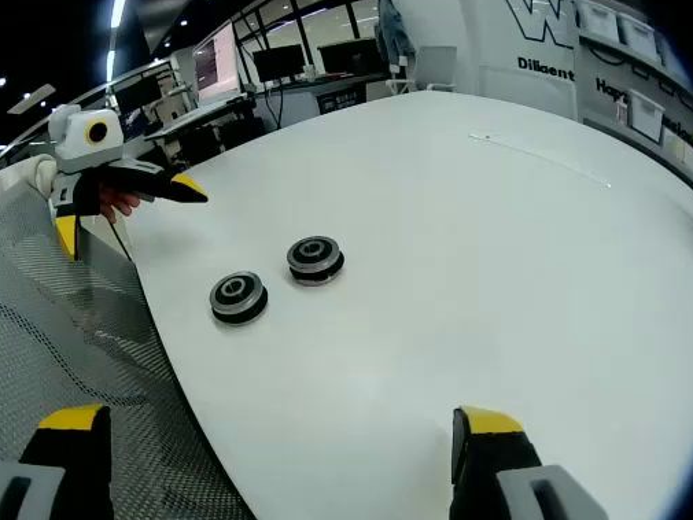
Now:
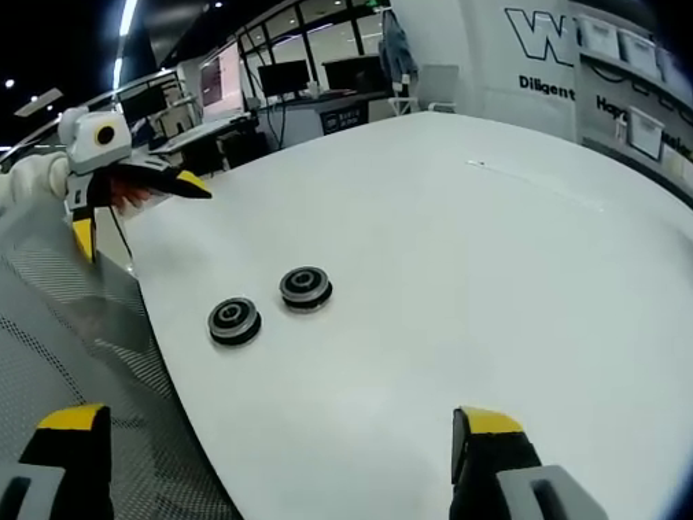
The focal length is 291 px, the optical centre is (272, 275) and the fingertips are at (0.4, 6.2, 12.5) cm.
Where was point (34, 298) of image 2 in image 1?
[26, 283]
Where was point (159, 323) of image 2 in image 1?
[157, 309]
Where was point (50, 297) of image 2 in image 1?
[42, 284]
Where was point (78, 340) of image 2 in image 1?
[76, 329]
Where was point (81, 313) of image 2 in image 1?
[79, 305]
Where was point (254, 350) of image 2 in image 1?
[260, 328]
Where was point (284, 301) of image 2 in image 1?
[292, 272]
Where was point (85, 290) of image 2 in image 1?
[81, 279]
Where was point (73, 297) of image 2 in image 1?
[68, 287]
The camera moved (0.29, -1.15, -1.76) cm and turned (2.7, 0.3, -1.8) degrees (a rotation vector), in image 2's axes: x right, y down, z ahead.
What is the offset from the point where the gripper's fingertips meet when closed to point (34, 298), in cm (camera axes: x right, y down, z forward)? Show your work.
In image 1: (26, 283)
Lens distortion: too large to triangulate
Depth by eye ~ 18.3 cm
Right of the camera ~ -19.8 cm
Down from the camera ~ 1.9 cm
Offset = (right, down, depth) - fingertips = (-19.8, 1.9, 18.3) - (0.4, 6.2, 12.5) = (-20.2, -4.3, 5.8) cm
Is that point where the fingertips would close? no
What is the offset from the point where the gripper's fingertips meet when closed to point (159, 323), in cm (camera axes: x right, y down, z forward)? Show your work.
In image 1: (157, 309)
Lens distortion: small
Corrected for the turn = (157, 309) rotated by (-2.7, -0.3, 1.8) degrees = (153, 319)
Shift in x = 153 - 159 = -6 px, too small to triangulate
Depth by eye ~ 28.2 cm
Right of the camera ~ -11.6 cm
Down from the camera ~ 4.9 cm
Offset = (right, down, depth) - fingertips = (-11.6, 4.9, 28.2) - (0.4, 6.2, 12.5) = (-12.0, -1.3, 15.7) cm
Is that point where the fingertips would close? no
